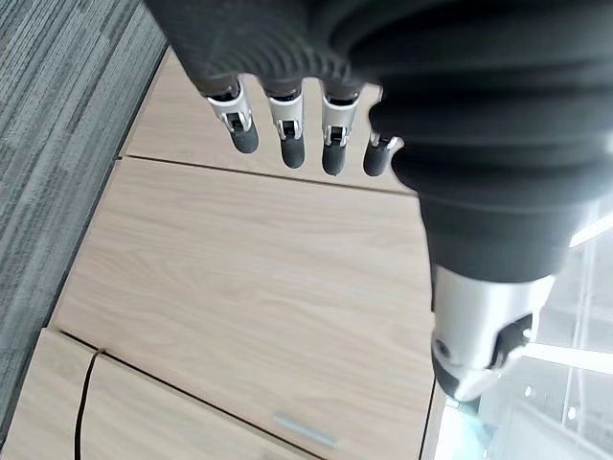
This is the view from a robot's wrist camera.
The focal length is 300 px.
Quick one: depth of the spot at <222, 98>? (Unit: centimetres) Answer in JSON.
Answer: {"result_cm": 13.0}
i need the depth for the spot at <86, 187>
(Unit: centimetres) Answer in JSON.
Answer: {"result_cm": 75.1}
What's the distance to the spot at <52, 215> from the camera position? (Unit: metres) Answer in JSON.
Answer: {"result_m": 0.695}
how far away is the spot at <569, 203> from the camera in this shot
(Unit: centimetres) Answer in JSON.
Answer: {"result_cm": 5.3}
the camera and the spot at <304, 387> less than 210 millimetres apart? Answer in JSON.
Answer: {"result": false}
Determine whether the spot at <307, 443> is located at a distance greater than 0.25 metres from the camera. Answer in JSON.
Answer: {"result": true}
